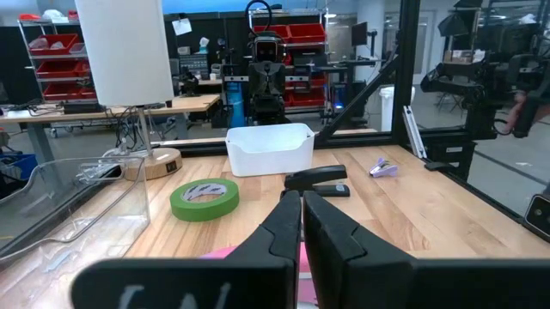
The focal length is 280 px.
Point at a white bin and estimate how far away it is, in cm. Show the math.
Position in the image: (273, 154)
Endpoints: (228, 153), (313, 146)
Size in the image = sqrt((313 - 228)^2 + (153 - 146)^2) = 85 px
True size ≈ 18.5 cm
Depth = focal length * true size / size in the image = 280 * 18.5 / 85 = 60.9 cm
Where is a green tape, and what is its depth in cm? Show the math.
Position in the image: (187, 210)
Endpoints: (171, 206), (238, 193)
Size in the image = sqrt((238 - 171)^2 + (206 - 193)^2) = 68 px
True size ≈ 11.4 cm
Depth = focal length * true size / size in the image = 280 * 11.4 / 68 = 46.9 cm
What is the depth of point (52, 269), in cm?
36.1
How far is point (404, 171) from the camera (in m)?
0.60
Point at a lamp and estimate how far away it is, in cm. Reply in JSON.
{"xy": [121, 22], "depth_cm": 52.1}
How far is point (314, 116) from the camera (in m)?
4.58
